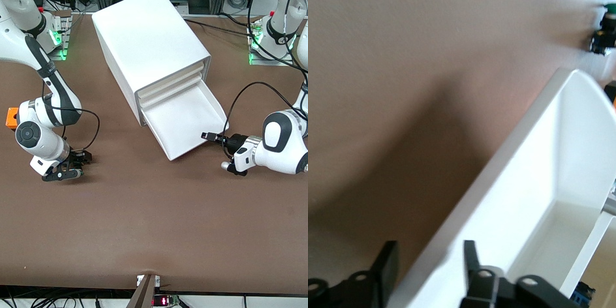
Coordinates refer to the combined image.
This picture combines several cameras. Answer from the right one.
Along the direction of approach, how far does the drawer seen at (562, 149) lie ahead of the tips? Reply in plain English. The axial distance from the jaws to the drawer seen at (562, 149) is 112 millimetres.
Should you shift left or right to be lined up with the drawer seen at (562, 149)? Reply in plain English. The drawer seen at (562, 149) is positioned to the gripper's right.
